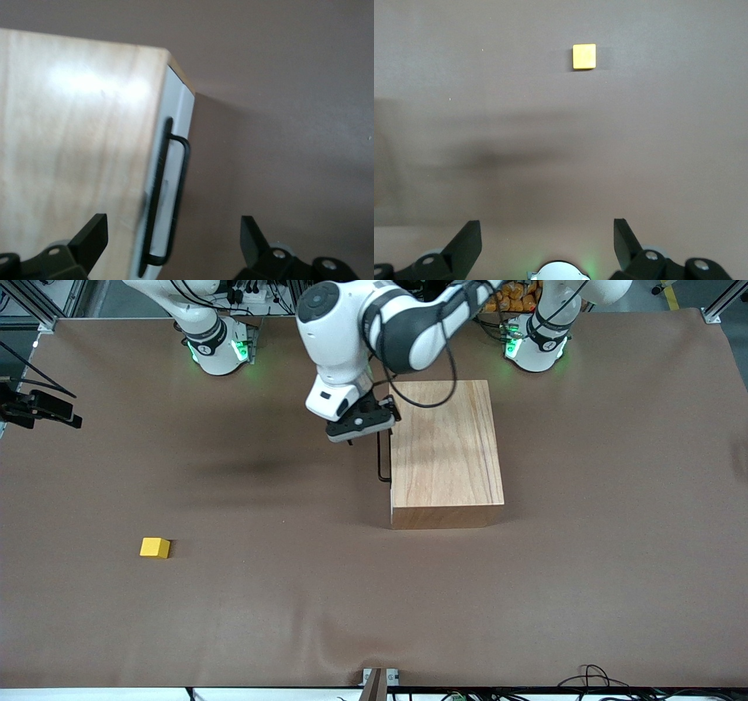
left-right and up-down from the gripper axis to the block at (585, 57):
2.5 in right and 8.0 in up
